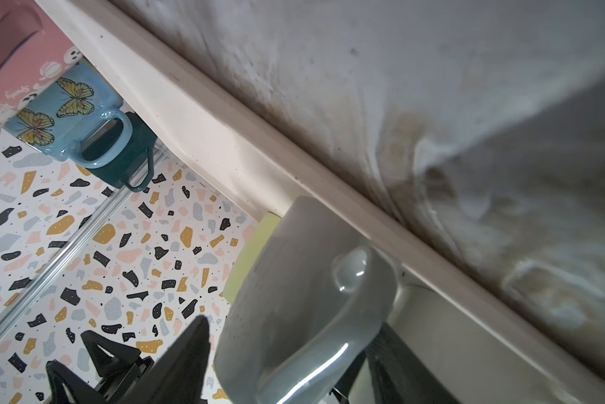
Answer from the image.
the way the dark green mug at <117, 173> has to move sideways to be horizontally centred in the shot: right.
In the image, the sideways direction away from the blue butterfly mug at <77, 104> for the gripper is right.
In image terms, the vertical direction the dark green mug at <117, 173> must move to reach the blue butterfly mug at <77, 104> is up.
